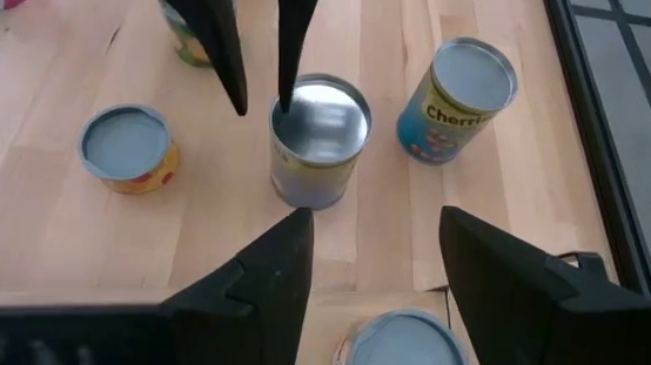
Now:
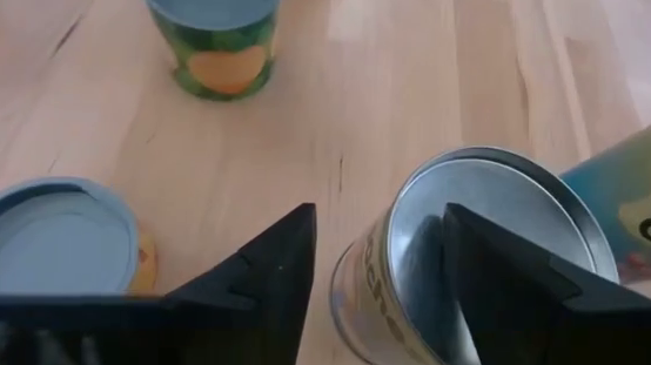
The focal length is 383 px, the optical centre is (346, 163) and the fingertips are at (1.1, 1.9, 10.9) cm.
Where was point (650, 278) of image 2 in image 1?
[447, 143]
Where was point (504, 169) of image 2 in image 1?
[333, 87]
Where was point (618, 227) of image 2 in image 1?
[422, 114]
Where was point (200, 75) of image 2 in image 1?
[194, 52]
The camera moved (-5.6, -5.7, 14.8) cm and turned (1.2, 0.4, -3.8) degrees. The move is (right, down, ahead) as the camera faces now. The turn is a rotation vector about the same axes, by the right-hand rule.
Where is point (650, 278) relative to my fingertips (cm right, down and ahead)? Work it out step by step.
Match in image 1: (447, 143)
Lens distortion: small
With the camera's turn undone = (447, 143) rotated by (-1.2, -0.4, 3.8) degrees = (445, 158)
Shift in x = 445 - 650 = -205 px
Pixels from centre = 445 - 346 = 99 px
Depth = (focal length * move right - pixels from centre * move ahead) / shift = (383 * (-5.6) - 99 * 14.8) / (-205) = (-2144.8 - 1465.2) / (-205) = -3610 / (-205) = 17.6 cm
Right of the camera: about 14.2 cm
Down from the camera: about 5.4 cm
From the fingertips = (right, down, depth) - fingertips = (14.2, 5.4, 17.6) - (1.1, 1.9, 10.9) = (13.1, 3.5, 6.7) cm
Would closing now pinch that exact spot? no
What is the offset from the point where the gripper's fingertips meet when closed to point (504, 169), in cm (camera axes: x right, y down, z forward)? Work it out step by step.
Match in image 1: (333, 87)
Lens distortion: small
With the camera's turn undone = (333, 87) rotated by (-1.2, -0.4, 3.8) degrees = (335, 95)
Shift in x = 335 - 504 = -169 px
Pixels from centre = 335 - 346 = -11 px
Depth = (focal length * move right - pixels from centre * move ahead) / shift = (383 * (-5.6) - (-11) * 14.8) / (-169) = (-2144.8 - (-162.8)) / (-169) = -1982 / (-169) = 11.7 cm
Right of the camera = (x - centre x) * depth / focal length = (504 - 346) * 11.7 / 383 = 4.8 cm
Down from the camera = (y - centre y) * depth / focal length = (169 - 163) * 11.7 / 383 = 0.2 cm
From the fingertips = (right, down, depth) - fingertips = (4.8, 0.2, 11.7) - (1.1, 1.9, 10.9) = (3.7, -1.7, 0.8) cm
Would closing now pinch that exact spot? maybe
